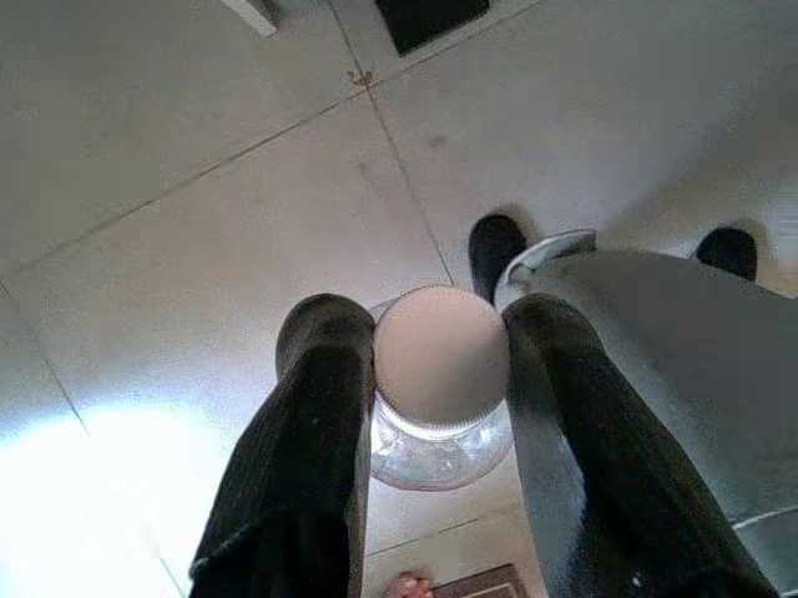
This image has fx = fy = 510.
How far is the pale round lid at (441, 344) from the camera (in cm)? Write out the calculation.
True size: about 2.6 cm
Edge pixels: (441, 287), (441, 425)
Size in pixels = 425 - 287 = 138 px
Distance from the camera = focal length * true size / size in pixels = 510 * 2.6 / 138 = 9.6 cm
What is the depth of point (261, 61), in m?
0.620
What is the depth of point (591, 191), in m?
0.612
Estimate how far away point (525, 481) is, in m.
0.088
